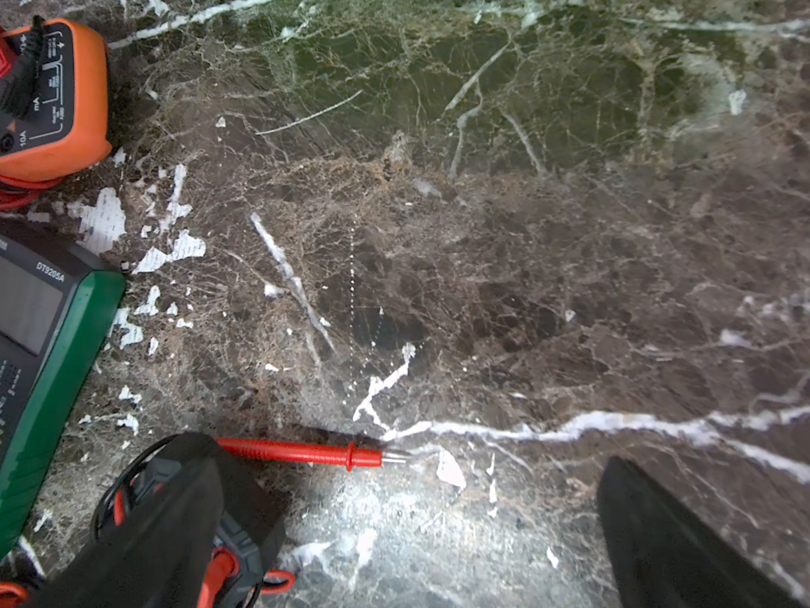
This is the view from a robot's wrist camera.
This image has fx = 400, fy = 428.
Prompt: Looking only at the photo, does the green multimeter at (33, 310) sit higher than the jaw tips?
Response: Yes.

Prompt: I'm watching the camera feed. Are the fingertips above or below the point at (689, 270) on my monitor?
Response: In the photo, the fingertips are below the point at (689, 270).

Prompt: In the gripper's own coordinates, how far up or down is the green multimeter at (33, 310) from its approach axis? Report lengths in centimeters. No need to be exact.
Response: The up/down move of the end effector in its own frame that lines it up with the green multimeter at (33, 310) is 4 centimetres down.

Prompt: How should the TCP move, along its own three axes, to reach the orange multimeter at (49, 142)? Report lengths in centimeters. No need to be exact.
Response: Head 19 centimetres left, 4 centimetres up and 15 centimetres forward.

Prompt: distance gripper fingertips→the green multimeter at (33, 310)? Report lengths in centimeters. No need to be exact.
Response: 24 centimetres in a straight line.

